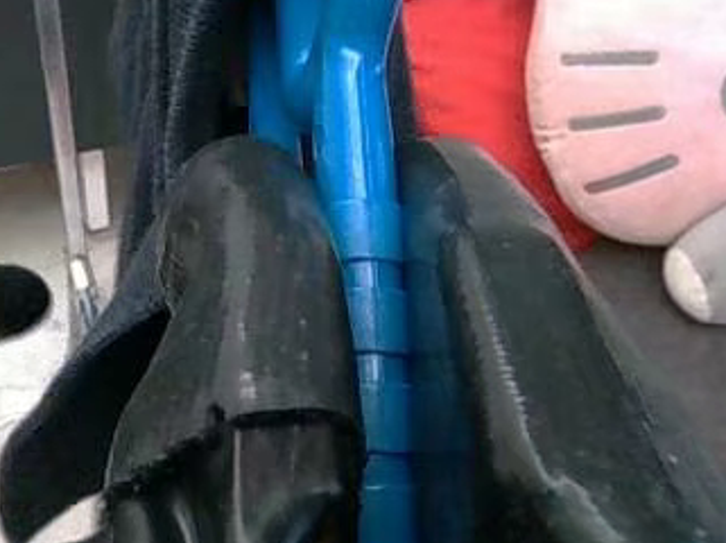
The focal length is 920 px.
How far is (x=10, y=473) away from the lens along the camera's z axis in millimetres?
140

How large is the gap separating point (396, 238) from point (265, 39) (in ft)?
0.112

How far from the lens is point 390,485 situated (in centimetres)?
7.6

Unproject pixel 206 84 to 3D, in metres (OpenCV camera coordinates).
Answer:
(-0.019, -0.023, 0.108)

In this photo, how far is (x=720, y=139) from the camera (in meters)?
0.724

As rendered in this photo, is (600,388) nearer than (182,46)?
Yes

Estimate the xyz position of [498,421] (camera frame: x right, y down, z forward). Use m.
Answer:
(0.008, 0.010, 0.061)

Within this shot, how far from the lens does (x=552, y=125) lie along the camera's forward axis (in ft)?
2.400

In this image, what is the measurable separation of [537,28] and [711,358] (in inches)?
11.14

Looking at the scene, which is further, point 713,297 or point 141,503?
point 713,297

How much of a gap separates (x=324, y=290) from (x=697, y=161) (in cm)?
70.8

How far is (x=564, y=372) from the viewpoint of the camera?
64 mm

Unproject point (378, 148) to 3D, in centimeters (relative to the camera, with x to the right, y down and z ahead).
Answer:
(0.1, -1.2, 8.6)

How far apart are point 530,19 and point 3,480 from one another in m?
0.748

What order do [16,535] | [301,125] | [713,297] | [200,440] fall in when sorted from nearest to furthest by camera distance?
1. [200,440]
2. [301,125]
3. [16,535]
4. [713,297]

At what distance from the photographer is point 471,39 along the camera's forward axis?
0.825m

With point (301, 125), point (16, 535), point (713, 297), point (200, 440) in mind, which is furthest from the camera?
point (713, 297)

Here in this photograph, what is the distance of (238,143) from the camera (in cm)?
9.0

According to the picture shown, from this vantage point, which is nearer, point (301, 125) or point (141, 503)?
point (141, 503)

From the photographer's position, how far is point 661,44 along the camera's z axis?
28.18 inches

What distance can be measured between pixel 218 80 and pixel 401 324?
45mm

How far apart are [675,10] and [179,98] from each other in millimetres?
683

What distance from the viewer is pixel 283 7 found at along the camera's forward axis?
0.097m
